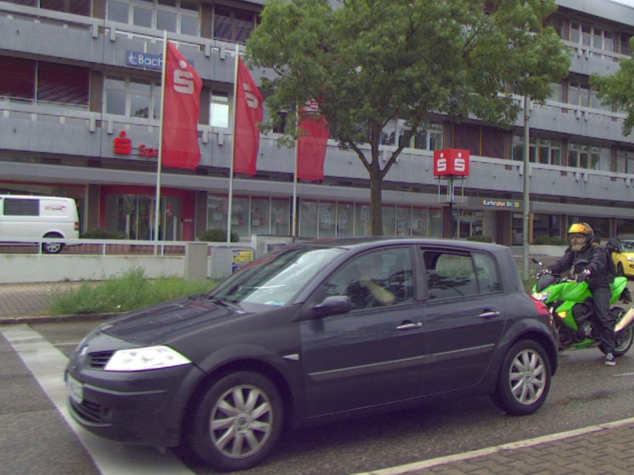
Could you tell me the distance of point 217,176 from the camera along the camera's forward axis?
1175 inches

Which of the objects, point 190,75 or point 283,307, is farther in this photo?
point 190,75

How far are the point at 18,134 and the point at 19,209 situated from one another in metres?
5.35

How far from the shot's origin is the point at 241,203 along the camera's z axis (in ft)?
108

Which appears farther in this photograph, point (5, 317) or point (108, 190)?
point (108, 190)

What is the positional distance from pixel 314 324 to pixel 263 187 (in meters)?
28.4

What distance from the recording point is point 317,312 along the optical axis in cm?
454

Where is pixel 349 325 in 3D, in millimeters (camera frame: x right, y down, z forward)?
(224, 586, 4573)

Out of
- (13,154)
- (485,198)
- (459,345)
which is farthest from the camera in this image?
(485,198)

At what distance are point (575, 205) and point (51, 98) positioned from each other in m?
31.1

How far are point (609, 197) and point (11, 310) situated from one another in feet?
141

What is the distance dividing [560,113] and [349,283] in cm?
3985

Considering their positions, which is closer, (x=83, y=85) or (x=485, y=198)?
(x=83, y=85)

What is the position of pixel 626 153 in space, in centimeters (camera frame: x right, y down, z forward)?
(2203, -574, 4686)

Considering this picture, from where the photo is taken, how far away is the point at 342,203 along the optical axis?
118ft

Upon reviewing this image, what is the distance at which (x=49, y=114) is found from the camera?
92.3ft

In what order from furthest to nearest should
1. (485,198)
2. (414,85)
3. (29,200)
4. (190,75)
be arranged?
(485,198) > (29,200) > (190,75) > (414,85)

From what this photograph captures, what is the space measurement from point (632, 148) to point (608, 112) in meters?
3.51

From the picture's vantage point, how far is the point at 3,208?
72.7 ft

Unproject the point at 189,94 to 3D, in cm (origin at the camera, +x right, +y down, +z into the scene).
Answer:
(-403, -437, 2082)

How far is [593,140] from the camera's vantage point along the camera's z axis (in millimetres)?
46967

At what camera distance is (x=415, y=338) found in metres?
4.89

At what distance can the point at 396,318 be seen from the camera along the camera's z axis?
15.7 feet
